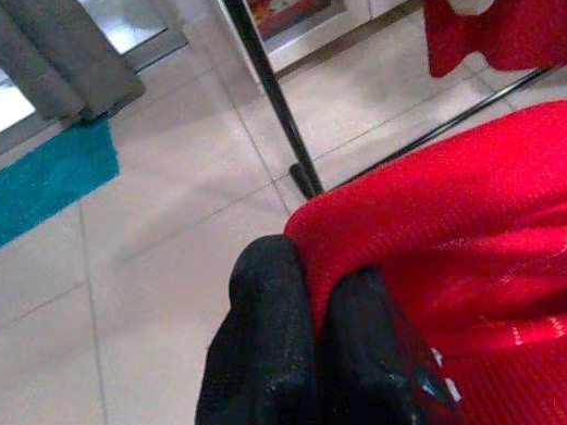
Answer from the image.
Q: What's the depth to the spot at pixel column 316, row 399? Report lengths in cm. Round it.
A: Around 6 cm.
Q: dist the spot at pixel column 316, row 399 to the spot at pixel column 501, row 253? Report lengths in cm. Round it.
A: Straight line: 6 cm.
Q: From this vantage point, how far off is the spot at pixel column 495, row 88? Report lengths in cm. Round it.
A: 99 cm, roughly.
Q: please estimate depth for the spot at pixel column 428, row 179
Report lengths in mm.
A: Roughly 76 mm from the viewpoint.
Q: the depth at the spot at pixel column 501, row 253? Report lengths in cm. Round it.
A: It's 10 cm away.
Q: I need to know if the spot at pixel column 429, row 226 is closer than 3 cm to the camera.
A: no
